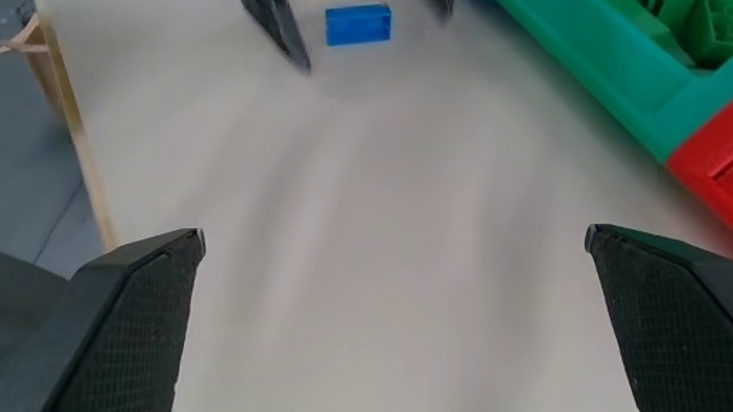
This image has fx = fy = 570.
The camera sees the small blue block at x=352, y=23 at a depth of 11 in.
